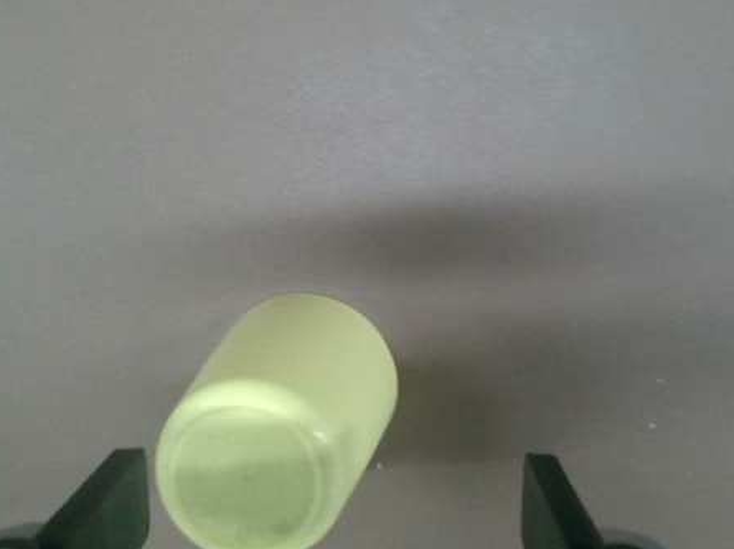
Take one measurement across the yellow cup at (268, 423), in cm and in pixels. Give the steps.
True span ≈ 5.9 cm
Edge pixels: (195, 379), (360, 478)
Span in the image = √((360 - 195)² + (478 - 379)²) = 192 px
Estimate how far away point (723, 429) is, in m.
0.250
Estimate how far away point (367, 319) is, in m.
0.257
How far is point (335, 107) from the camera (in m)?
0.249
